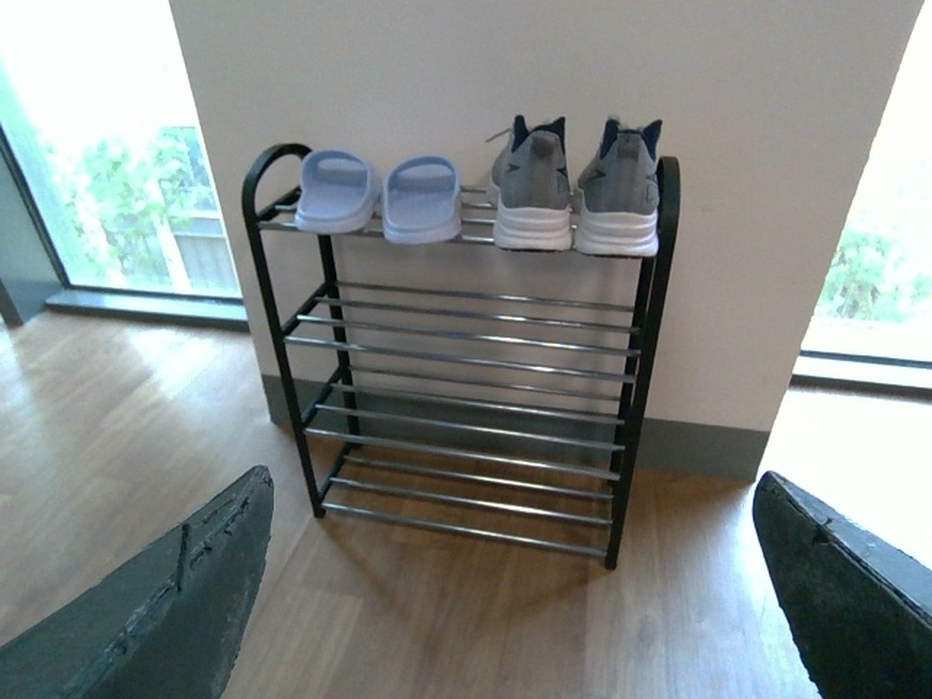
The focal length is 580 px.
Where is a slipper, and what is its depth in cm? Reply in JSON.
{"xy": [341, 185], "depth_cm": 70.6}
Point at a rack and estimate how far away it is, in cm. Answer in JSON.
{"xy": [555, 385], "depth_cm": 99.1}
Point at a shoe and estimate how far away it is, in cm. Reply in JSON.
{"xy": [619, 190], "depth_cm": 56.6}
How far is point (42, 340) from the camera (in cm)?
147.9
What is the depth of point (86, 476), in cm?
106.4
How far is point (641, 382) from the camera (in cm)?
68.3
